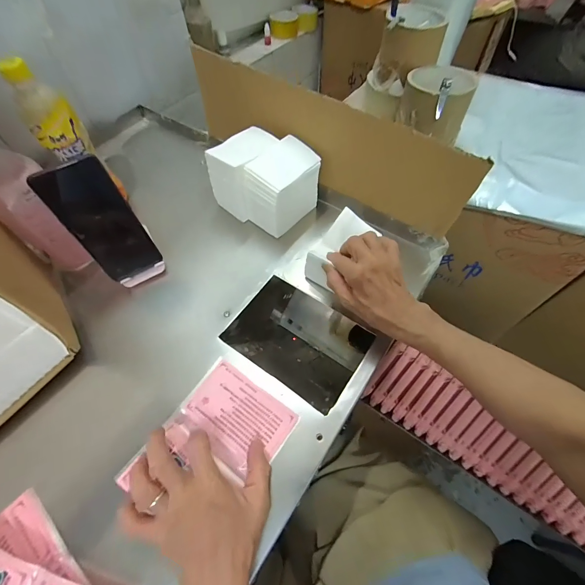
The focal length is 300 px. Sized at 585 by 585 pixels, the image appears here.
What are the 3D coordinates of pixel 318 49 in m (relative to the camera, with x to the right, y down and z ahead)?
(0.092, -0.861, 1.047)

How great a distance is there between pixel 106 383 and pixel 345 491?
0.407 metres

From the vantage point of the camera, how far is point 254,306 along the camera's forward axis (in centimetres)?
51.0

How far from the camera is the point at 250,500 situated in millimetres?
280

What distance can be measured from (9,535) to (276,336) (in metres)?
0.387

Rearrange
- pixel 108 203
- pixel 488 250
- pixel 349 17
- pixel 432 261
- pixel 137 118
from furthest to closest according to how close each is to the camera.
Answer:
pixel 349 17 → pixel 137 118 → pixel 488 250 → pixel 432 261 → pixel 108 203

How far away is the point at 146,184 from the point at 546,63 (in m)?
1.472

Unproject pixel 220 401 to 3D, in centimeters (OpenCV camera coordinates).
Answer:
(-8.7, 13.1, 35.7)

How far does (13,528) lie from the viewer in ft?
0.948

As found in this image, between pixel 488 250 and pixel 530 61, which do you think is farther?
pixel 530 61

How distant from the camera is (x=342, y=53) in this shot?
990 millimetres

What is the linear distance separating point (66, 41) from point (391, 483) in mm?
914

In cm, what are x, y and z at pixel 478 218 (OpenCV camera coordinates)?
(31.3, -12.5, 49.8)

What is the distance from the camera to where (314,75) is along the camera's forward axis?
1.098 meters

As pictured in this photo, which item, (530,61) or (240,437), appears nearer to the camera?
(240,437)

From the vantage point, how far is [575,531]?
1.151 ft

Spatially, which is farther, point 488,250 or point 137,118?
point 137,118

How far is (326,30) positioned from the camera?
98.4 cm

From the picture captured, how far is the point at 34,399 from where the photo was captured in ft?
1.206

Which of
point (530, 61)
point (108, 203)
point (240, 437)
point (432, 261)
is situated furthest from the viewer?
point (530, 61)

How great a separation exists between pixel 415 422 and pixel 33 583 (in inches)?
17.20

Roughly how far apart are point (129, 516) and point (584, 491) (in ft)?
1.346

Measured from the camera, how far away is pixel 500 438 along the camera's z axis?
381mm
